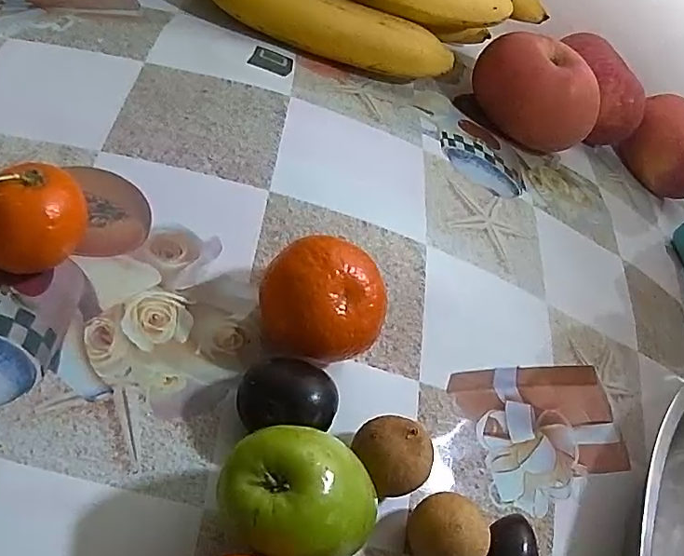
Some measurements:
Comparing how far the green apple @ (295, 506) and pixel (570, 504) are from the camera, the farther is pixel (570, 504).
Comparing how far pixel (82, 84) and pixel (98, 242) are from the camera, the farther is pixel (82, 84).
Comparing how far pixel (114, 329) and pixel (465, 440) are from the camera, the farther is pixel (465, 440).
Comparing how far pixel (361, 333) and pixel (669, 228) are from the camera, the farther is pixel (669, 228).
